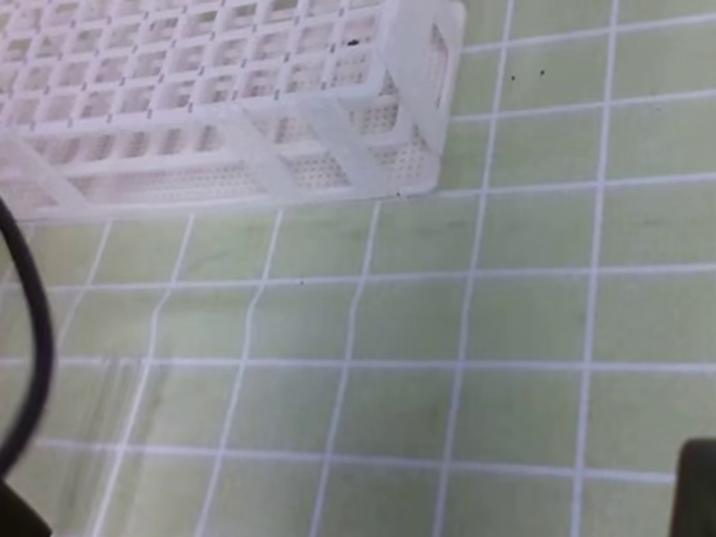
From this vantage point, how far off is the point at (x=312, y=386)? Approximately 37.2 centimeters.
From this vantage point, how far off is the point at (x=86, y=268)? Approximately 45.3 centimeters.
From this vantage point, how far off is the point at (x=676, y=212)? Approximately 34.9 centimeters.
From this vantage point, how far off is the point at (x=17, y=296)? Approximately 46.0 centimeters.
From this vantage point, how far off is the point at (x=615, y=408)? Approximately 32.1 centimeters.
